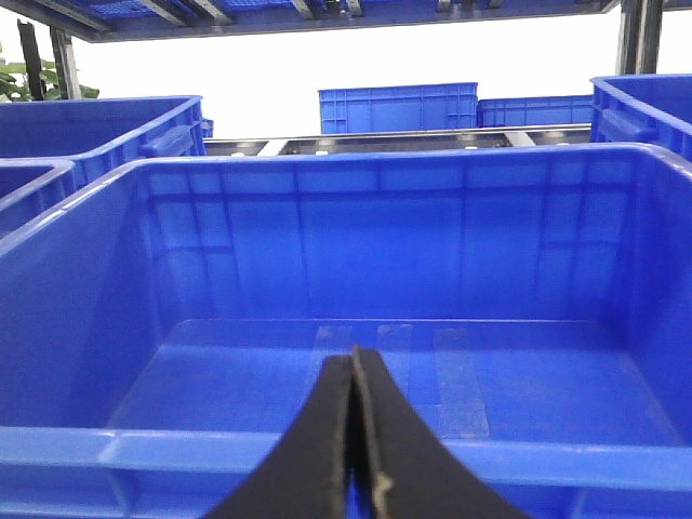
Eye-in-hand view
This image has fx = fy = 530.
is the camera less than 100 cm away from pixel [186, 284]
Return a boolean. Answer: true
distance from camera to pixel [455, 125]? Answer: It's roughly 144.6 cm from the lens.
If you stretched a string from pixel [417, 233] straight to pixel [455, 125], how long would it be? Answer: Approximately 106.6 cm.
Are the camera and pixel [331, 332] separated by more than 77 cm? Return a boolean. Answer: false
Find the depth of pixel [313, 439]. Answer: 8.0 cm from the camera.
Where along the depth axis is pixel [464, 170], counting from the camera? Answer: About 42.9 cm from the camera.
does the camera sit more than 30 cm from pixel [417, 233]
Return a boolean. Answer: true
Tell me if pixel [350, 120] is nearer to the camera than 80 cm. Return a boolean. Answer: false
